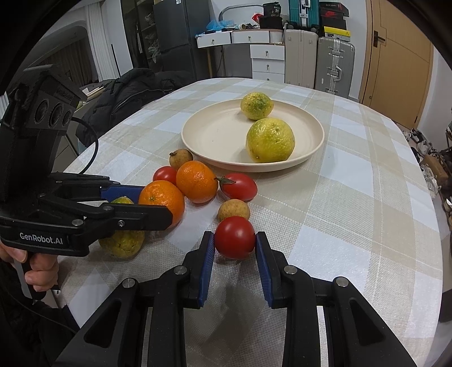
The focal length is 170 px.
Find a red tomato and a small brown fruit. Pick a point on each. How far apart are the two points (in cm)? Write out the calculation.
Red tomato: pixel (235, 238), depth ≈ 10.9 cm
Small brown fruit: pixel (234, 209), depth ≈ 13.6 cm
Offset in the image plane ≈ 1.6 cm
Depth offset = 13.6 − 10.9 = 2.7 cm
Straight-line distance = √(offset in the image plane² + depth offset²) = √(1.6² + 2.7²) = 3.1 cm
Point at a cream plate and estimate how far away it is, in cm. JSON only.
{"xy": [203, 147], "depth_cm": 23.5}
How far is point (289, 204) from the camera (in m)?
0.16
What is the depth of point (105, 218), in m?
0.09
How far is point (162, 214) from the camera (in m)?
0.12
